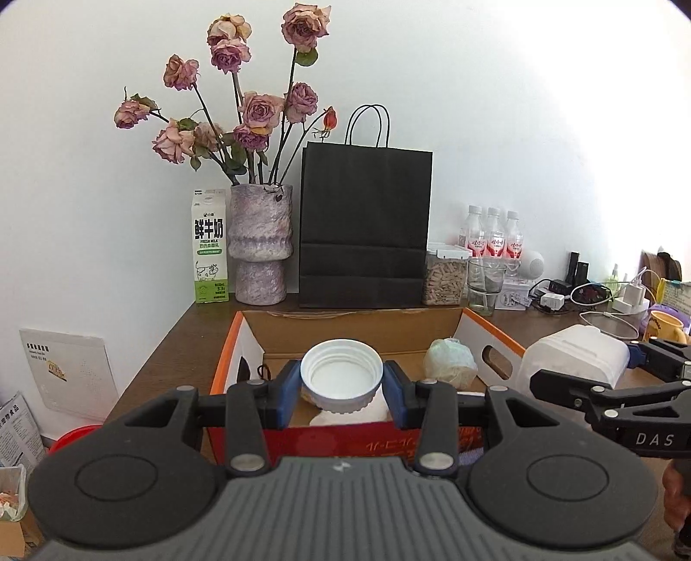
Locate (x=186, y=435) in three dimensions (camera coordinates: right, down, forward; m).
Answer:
(-0.041, 0.038, 0.071)

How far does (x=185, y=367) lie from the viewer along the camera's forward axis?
0.393 meters

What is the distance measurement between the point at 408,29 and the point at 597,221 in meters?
0.820

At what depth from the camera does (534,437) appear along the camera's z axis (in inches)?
2.40

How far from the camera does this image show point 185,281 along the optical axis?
709mm

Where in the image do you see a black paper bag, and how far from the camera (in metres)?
(365, 229), 0.620 metres

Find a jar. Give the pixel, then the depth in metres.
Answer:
(445,276), 0.670 metres

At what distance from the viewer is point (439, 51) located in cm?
61.6

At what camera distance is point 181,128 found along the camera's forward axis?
1.420 ft

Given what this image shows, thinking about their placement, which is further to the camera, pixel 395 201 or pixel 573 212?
pixel 573 212

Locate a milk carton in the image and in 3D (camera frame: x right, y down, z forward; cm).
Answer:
(210, 248), at (-26.4, -8.0, 60.5)

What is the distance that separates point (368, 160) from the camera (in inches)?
23.31

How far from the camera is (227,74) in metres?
0.585

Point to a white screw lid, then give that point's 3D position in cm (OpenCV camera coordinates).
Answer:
(341, 380), at (-0.1, 4.3, 14.7)

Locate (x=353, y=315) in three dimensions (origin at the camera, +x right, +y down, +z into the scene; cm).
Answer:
(1.4, 3.6, 43.5)

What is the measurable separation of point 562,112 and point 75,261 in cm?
145.4

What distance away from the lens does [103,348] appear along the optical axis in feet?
2.386

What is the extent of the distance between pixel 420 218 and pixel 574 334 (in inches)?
18.39

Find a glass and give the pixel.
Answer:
(486,285)

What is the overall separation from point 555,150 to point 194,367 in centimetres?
101.3

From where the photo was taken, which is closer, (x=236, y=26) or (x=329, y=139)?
(x=236, y=26)

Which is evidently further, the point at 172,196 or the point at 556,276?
the point at 556,276
